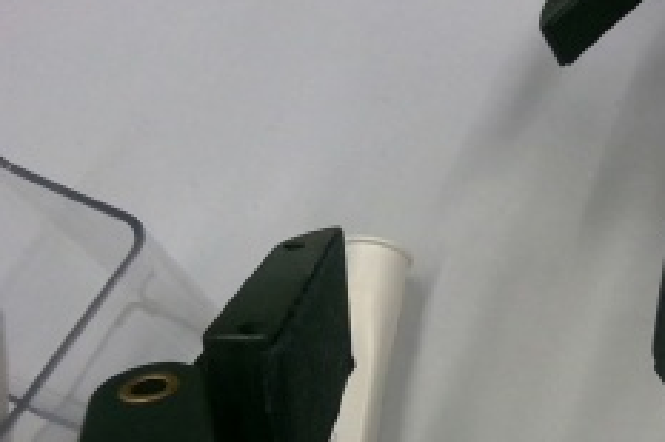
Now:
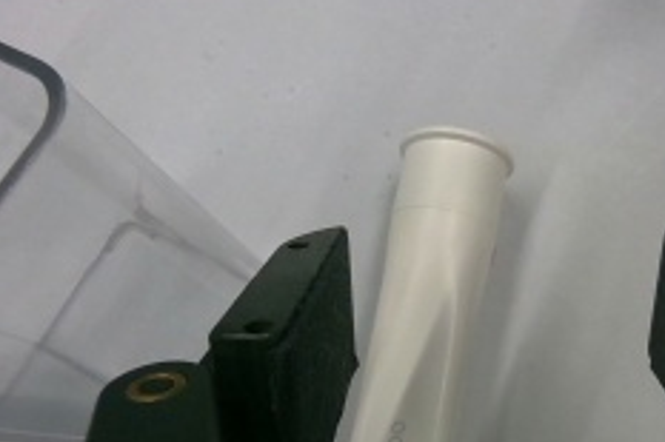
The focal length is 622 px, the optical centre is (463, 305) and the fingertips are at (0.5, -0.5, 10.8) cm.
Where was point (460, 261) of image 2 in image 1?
[375, 326]
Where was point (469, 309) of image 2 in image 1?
[382, 360]
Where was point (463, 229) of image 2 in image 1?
[377, 304]
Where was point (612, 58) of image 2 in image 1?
[483, 183]
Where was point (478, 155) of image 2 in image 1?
[387, 254]
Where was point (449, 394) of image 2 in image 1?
[370, 414]
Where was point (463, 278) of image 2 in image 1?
[378, 338]
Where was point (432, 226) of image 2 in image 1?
[356, 301]
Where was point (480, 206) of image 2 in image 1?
[389, 289]
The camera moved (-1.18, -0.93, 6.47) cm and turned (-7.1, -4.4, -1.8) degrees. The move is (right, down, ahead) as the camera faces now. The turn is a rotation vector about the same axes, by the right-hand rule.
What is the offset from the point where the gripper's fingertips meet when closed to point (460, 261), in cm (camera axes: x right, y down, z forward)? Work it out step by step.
In image 1: (375, 326)
Lens distortion: small
Without the rotation = (375, 326) rotated by (7.1, 4.4, 1.8) degrees = (424, 247)
Parallax in x = 424 - 460 = -36 px
Pixels from centre = 424 - 463 = -39 px
Depth = (focal length * move right - pixels from centre * move ahead) / parallax = (622 * (-1.18) - (-39) * 6.47) / (-36) = (-733.96 - (-252.33)) / (-36) = -481.63 / (-36) = 13.4 cm
Right of the camera = (x - centre x) * depth / focal length = (460 - 463) * 13.4 / 622 = -0.1 cm
Down from the camera = (y - centre y) * depth / focal length = (261 - 305) * 13.4 / 622 = -0.9 cm
From the fingertips = (right, down, depth) - fingertips = (-0.1, -0.9, 13.4) - (0.5, -0.5, 10.8) = (-0.6, -0.4, 2.6) cm
Between the fingers? no
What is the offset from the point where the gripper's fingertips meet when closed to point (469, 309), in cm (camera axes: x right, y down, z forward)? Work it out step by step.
In image 1: (382, 360)
Lens distortion: small
Without the rotation = (382, 360) rotated by (7.1, 4.4, 1.8) degrees = (430, 281)
Parallax in x = 430 - 469 = -39 px
Pixels from centre = 430 - 463 = -33 px
Depth = (focal length * move right - pixels from centre * move ahead) / parallax = (622 * (-1.18) - (-33) * 6.47) / (-39) = (-733.96 - (-213.51)) / (-39) = -520.45 / (-39) = 13.3 cm
Right of the camera = (x - centre x) * depth / focal length = (469 - 463) * 13.3 / 622 = 0.1 cm
Down from the camera = (y - centre y) * depth / focal length = (309 - 305) * 13.3 / 622 = 0.1 cm
From the fingertips = (right, down, depth) - fingertips = (0.1, 0.1, 13.3) - (0.5, -0.5, 10.8) = (-0.4, 0.6, 2.5) cm
Between the fingers? no
